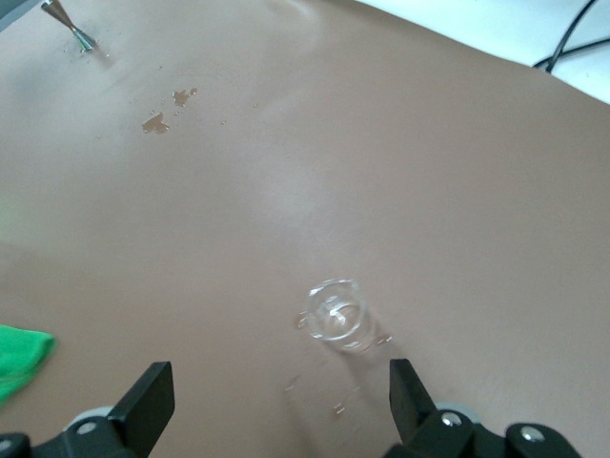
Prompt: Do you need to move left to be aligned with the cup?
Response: No

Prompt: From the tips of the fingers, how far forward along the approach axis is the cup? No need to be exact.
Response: About 7 inches.

